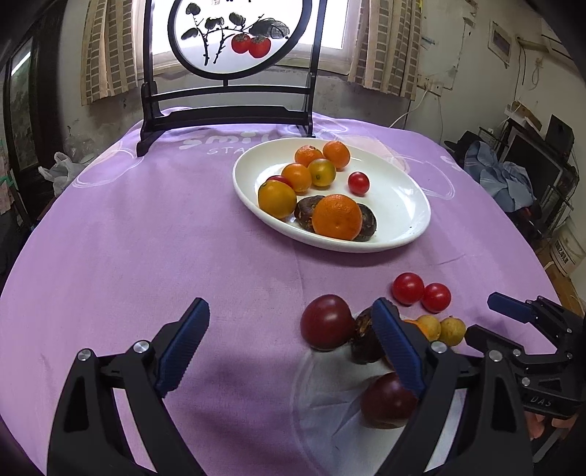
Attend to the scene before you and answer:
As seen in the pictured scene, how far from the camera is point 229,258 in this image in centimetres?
20.3

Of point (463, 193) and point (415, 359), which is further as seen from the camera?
point (463, 193)

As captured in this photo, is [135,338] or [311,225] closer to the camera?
[135,338]

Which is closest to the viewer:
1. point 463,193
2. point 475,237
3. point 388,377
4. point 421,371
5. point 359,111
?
point 421,371

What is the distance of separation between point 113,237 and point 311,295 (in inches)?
8.86

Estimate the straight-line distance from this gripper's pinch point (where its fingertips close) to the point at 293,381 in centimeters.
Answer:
6.2

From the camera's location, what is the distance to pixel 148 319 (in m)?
0.149

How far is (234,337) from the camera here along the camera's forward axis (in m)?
0.153

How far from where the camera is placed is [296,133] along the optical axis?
43.7 cm

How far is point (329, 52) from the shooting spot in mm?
755

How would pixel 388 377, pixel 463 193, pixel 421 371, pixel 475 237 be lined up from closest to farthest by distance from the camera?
pixel 421 371 < pixel 388 377 < pixel 475 237 < pixel 463 193

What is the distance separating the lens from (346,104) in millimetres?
940

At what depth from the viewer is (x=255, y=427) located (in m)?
0.107

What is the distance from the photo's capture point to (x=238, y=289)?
0.182 meters

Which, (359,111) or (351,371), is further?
(359,111)

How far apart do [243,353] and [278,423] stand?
2.28 inches

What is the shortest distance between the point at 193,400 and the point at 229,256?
13.1 centimetres

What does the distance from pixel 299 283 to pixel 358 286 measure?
0.054 m

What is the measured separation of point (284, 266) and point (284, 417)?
0.129 meters

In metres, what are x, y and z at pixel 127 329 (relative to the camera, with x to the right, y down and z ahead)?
(-0.132, 0.072, 0.138)

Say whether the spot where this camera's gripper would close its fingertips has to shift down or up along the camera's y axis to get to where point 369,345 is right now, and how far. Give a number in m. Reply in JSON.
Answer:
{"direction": "down", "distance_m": 0.033}

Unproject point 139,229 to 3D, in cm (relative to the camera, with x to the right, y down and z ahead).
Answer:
(-16.9, -1.3, 21.3)

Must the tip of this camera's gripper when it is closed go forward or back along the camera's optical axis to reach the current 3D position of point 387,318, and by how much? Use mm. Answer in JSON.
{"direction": "back", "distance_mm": 37}

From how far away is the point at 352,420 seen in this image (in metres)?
0.114

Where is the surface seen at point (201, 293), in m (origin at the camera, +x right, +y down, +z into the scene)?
(-0.073, 0.044, 0.174)

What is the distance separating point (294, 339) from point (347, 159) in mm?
271

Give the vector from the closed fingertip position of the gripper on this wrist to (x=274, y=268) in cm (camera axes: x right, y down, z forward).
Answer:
(-1.4, -1.1, 7.0)
